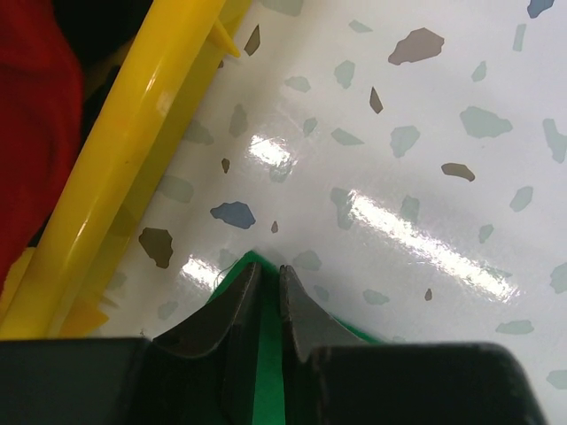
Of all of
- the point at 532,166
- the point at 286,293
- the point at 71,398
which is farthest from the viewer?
the point at 532,166

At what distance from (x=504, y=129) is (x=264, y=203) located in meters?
0.104

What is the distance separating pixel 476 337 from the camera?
0.147 m

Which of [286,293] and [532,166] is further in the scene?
[532,166]

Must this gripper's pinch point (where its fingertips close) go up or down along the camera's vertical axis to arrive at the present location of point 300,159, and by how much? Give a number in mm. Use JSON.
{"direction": "up", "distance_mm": 48}

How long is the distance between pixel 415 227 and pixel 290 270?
0.057 m

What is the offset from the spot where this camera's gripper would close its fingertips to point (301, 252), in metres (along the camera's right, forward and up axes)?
(0.014, 0.003, 0.008)

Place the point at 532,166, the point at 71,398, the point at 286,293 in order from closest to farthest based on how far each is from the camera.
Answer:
1. the point at 71,398
2. the point at 286,293
3. the point at 532,166

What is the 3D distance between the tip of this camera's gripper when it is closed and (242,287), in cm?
3.5

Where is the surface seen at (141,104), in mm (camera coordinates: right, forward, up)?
(-38, 88, 28)

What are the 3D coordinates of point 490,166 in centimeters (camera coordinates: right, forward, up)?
(8.3, 14.1, 2.0)

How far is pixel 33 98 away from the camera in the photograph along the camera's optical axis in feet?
0.267

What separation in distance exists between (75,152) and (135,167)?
0.054 feet

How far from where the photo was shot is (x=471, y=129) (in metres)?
0.141

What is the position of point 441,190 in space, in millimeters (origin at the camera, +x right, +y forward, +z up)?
(64, 144, 10)

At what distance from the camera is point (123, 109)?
0.088 meters

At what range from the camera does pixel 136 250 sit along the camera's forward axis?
15.8 centimetres

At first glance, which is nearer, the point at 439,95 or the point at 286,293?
the point at 286,293

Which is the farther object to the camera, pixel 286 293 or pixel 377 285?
pixel 377 285

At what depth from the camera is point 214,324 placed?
0.276 ft

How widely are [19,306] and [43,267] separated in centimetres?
1.4

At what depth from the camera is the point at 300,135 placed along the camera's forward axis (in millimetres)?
147

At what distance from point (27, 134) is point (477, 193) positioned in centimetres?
15.3

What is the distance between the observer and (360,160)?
146 millimetres

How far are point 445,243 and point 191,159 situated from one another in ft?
0.377

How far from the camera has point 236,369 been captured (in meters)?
0.079

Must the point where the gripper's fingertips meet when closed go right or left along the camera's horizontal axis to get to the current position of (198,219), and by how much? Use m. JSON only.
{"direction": "left", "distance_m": 0.032}
